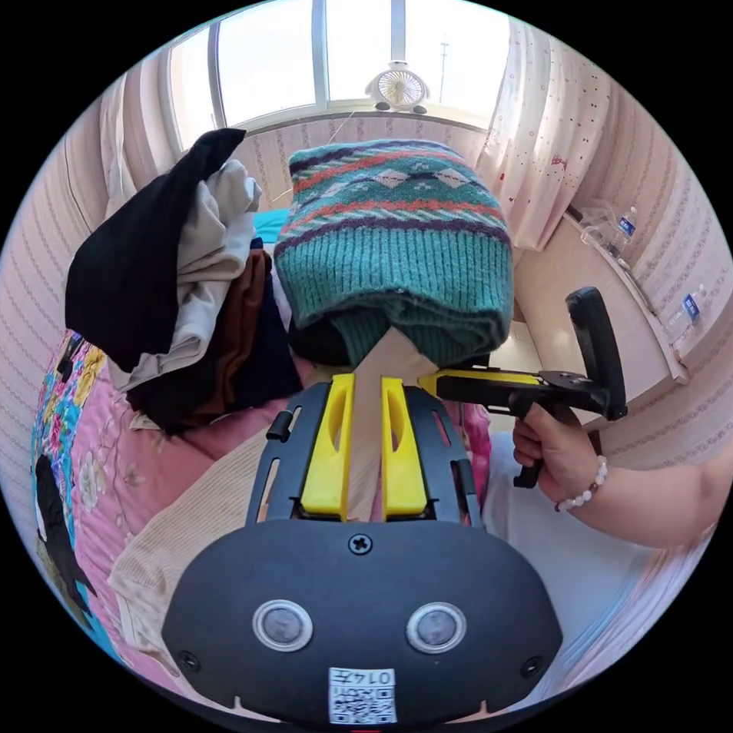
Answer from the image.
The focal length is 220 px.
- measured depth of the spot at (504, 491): 252 millimeters
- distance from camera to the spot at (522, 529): 209 millimeters
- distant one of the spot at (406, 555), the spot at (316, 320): The spot at (316, 320)
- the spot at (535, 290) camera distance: 1111 millimeters
